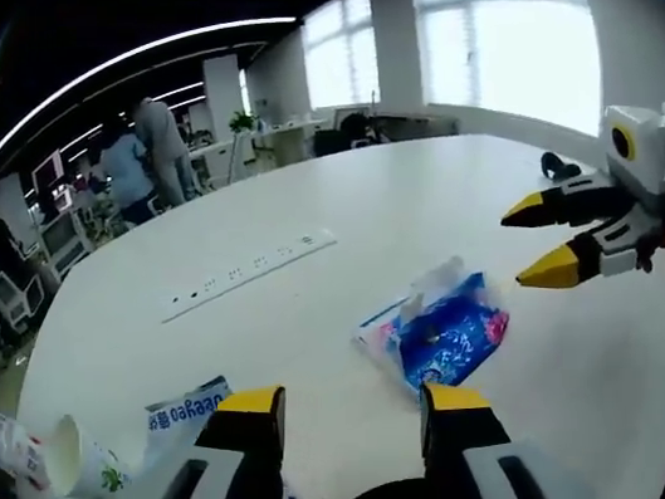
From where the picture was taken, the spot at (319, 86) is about 3.59 m away.
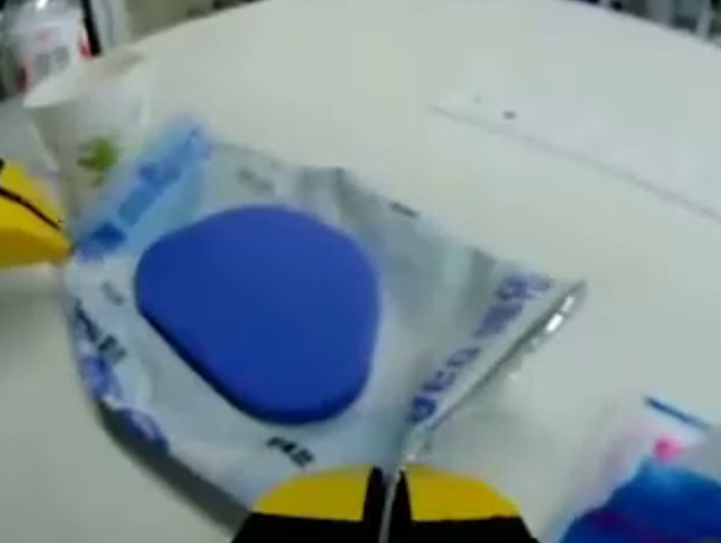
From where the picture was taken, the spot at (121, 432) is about 0.16 m away.
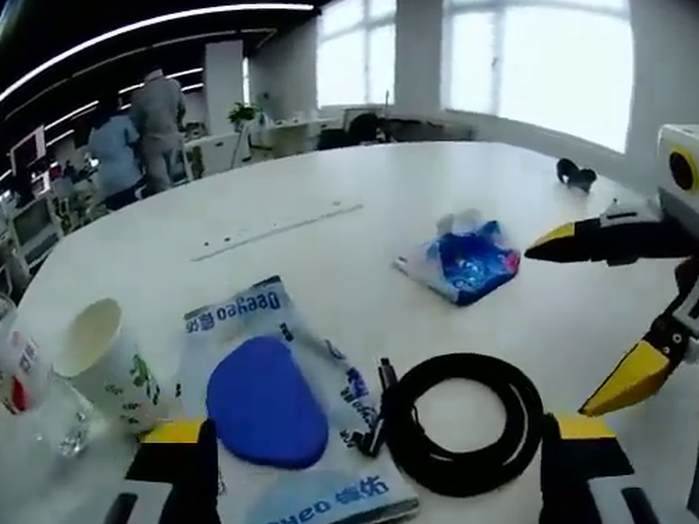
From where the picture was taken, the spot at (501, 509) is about 0.11 m away.
